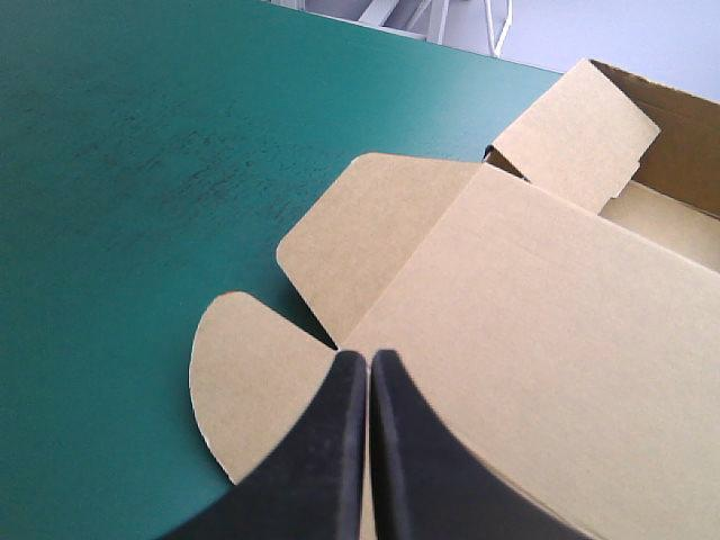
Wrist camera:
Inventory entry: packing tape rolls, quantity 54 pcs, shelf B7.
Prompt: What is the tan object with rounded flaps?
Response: An open cardboard box

Prompt: Estimate the camera's range to the lid seen at (541, 336). Measure in m.
Response: 0.314 meters.

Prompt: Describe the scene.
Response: An open tan cardboard box with its lid and flaps spread out rests on a dark teal-green surface. Dark gripper fingers reach in from the bottom edge. Part of a white frame stands on a pale floor in the background at the top.

Prompt: Tell me how far into the scene the spot at (156, 289) sits, measured from the camera. Measure in m.
Response: 0.427 meters.

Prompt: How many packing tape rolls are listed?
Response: The entry lists 54 pcs of packing tape rolls.

Prompt: Does the camera see the spot at (668, 448) from a shorter distance than the spot at (252, 138)? Reply YES or NO.
Response: YES.

Prompt: How much distance lies between the spot at (252, 138) and the lid seen at (541, 336), point to point in m?
Response: 0.370 meters.

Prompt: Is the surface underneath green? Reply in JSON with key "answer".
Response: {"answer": "yes"}

